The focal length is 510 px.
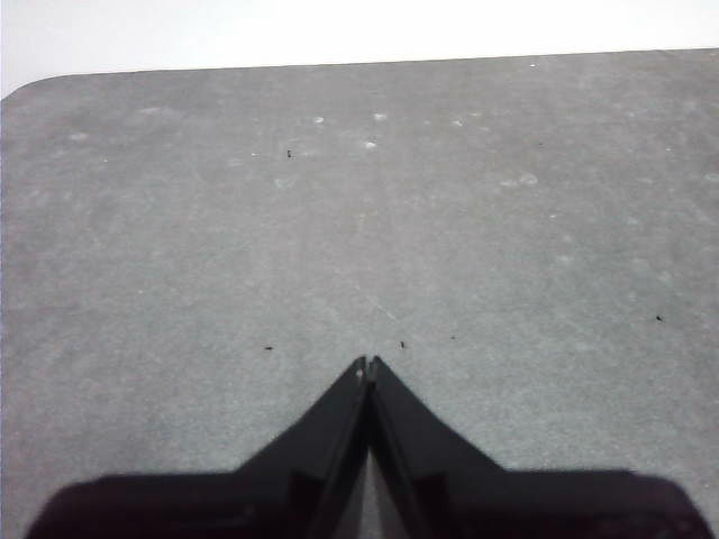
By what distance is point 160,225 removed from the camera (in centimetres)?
37.7

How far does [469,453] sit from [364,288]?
0.23 m

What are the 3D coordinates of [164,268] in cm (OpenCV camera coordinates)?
(-13.3, -0.1, 33.4)

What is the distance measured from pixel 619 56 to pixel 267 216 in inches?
23.07

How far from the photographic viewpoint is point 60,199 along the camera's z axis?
1.345ft

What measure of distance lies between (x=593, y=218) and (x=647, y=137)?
0.585 feet

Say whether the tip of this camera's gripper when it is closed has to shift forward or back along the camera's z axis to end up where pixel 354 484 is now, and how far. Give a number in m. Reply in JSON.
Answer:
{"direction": "back", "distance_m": 0.024}

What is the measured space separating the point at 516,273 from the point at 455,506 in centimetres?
28.7

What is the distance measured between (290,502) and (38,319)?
0.30m

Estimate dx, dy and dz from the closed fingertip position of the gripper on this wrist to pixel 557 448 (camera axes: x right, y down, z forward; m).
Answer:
(0.084, 0.052, 0.093)

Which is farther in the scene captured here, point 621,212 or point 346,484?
point 621,212

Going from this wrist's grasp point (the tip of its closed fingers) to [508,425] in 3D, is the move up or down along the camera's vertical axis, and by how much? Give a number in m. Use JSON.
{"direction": "down", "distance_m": 0.044}

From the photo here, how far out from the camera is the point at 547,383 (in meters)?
0.26

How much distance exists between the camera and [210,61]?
68.0 cm

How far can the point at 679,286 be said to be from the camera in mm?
314

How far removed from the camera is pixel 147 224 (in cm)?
37.8

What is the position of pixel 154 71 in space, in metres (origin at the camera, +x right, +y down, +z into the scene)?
(-0.284, -0.265, 0.681)

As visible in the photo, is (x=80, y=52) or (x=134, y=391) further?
(x=80, y=52)

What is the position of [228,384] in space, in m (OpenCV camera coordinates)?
(-0.070, 0.057, 0.257)

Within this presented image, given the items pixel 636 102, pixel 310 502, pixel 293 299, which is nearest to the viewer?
pixel 310 502

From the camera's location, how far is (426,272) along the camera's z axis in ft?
1.08

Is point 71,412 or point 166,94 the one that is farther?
point 166,94

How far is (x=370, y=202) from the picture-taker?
1.315 ft

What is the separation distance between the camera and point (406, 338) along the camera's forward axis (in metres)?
0.28

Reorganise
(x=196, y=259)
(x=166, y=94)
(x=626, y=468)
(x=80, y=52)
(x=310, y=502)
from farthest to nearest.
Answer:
(x=80, y=52) > (x=166, y=94) > (x=196, y=259) > (x=626, y=468) > (x=310, y=502)

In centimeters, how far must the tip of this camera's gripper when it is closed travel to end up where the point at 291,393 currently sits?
12.9

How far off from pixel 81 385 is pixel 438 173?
0.31 metres
